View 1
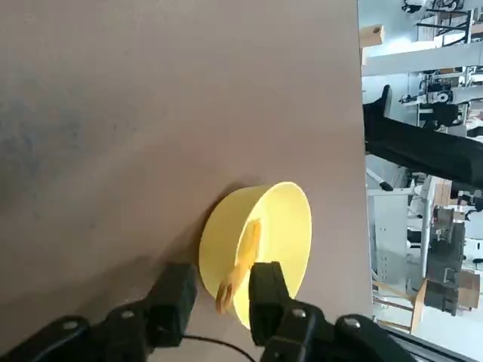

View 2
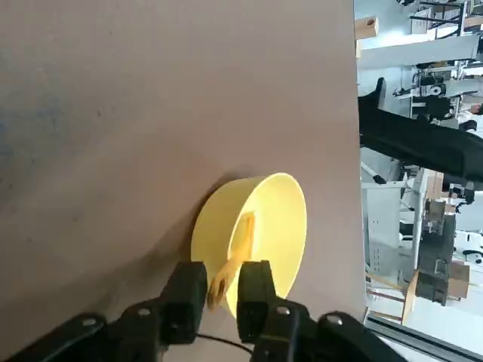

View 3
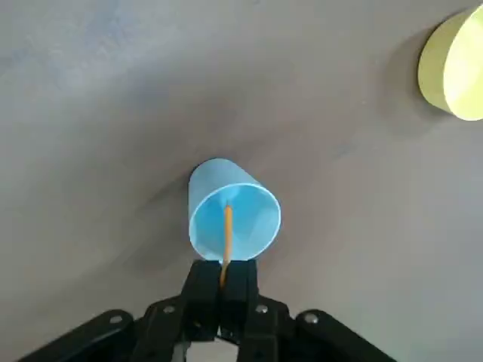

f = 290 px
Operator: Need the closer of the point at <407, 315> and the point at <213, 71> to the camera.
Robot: point at <213, 71>
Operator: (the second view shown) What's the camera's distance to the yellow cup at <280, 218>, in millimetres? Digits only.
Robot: 274
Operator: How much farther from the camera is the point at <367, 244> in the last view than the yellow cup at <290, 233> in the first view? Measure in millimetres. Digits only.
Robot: 123
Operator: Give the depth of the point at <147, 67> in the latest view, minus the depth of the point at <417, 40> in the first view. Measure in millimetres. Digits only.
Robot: -3901
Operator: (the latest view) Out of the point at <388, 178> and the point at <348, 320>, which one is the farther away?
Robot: point at <348, 320>
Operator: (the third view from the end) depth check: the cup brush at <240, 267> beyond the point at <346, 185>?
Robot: no
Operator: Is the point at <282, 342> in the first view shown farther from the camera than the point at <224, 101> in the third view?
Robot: no
